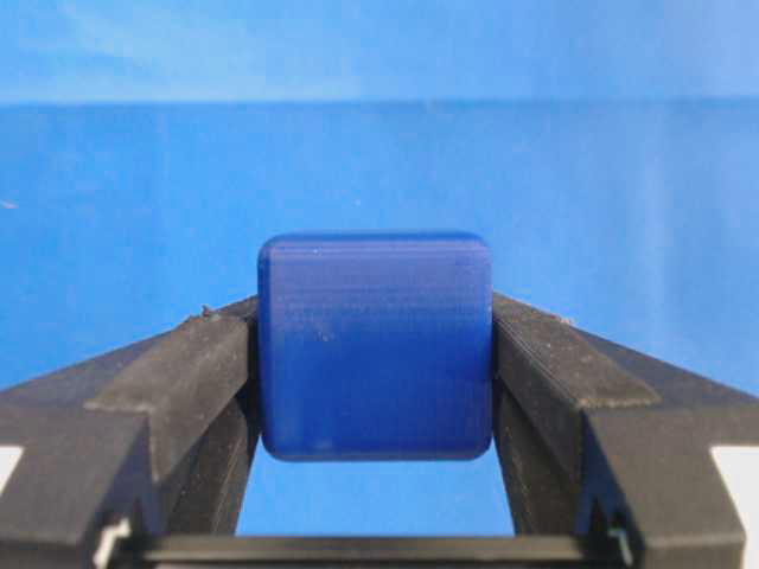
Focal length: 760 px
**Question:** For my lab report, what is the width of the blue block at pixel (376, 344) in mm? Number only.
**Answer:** 41

